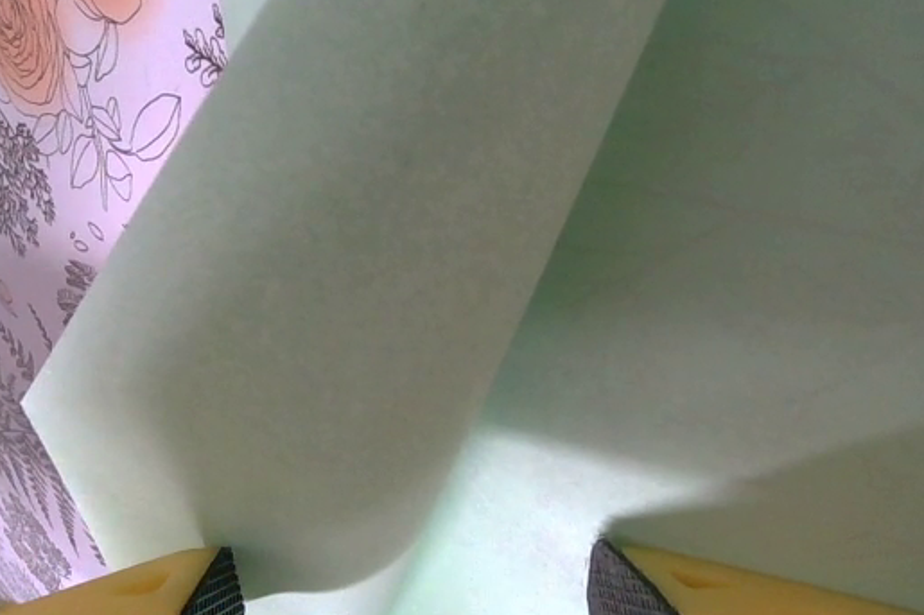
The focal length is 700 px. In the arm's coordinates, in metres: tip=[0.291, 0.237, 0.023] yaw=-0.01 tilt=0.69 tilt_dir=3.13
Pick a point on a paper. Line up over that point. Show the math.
Paper: pixel (734, 239)
Where the gripper would land: (486, 517)
Offset right in the image ≈ 0.028 m
Offset up in the image ≈ 0.049 m
Image right, in the arm's axes = (cos(yaw), sin(yaw)) = (cos(-0.01), sin(-0.01)) = (1.000, -0.010)
Image up, in the arm's axes = (-sin(yaw), cos(yaw)) = (0.010, 1.000)
Move = offset right * image right + offset up * image up = 0.028 * (1.000, -0.010) + 0.049 * (0.010, 1.000) = (0.028, 0.049) m
Goal = tip + move = (0.291, 0.237) + (0.028, 0.049) = (0.319, 0.286) m
Distance to move = sqrt(0.028^2 + 0.049^2) = 0.056 m
Already lined up (within 0.02 m)? 0.056 >= 0.02, so no
